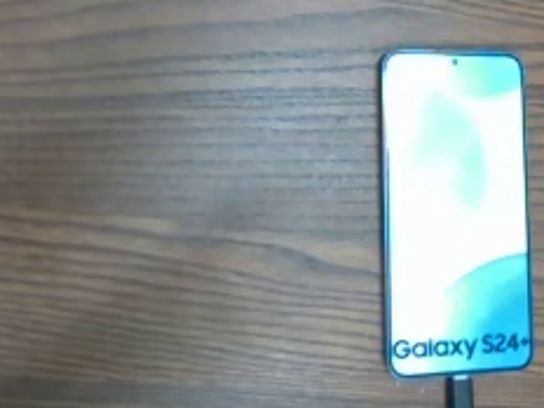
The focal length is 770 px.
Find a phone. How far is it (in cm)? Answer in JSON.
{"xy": [458, 291], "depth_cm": 37.0}
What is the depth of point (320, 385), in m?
0.359
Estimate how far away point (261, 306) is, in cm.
35.6
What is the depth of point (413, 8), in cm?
38.9
